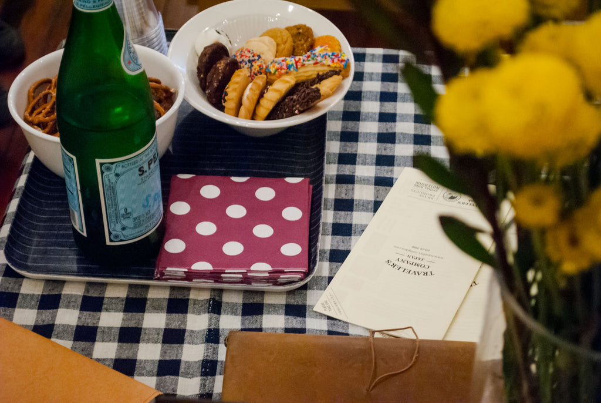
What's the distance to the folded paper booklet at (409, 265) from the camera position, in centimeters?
78.1
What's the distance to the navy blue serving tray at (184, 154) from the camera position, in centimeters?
86.7
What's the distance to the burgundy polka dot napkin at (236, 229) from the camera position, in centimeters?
79.1
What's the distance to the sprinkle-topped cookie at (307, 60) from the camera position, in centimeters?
89.6
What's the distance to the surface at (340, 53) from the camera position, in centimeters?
89.7
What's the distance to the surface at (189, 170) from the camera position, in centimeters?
85.2
